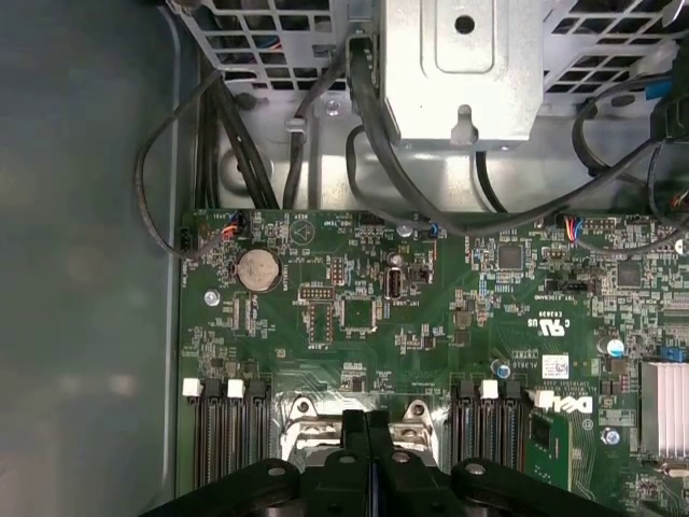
Checking the point at (521, 116) against the point at (171, 411), the one with less depth is the point at (521, 116).
Between the point at (462, 56) and the point at (99, 310), the lens is nearest to the point at (462, 56).
The distance between the lens and the metal drive cage located at (463, 65) is 13 cm.
Looking at the point at (431, 54) and the point at (509, 236), the one further back is the point at (509, 236).
Seen from the camera, the point at (258, 333) lies at a depth of 21 cm.
The straight-line distance between the point at (431, 54) and the metal drive cage located at (463, 65) is 1 cm.
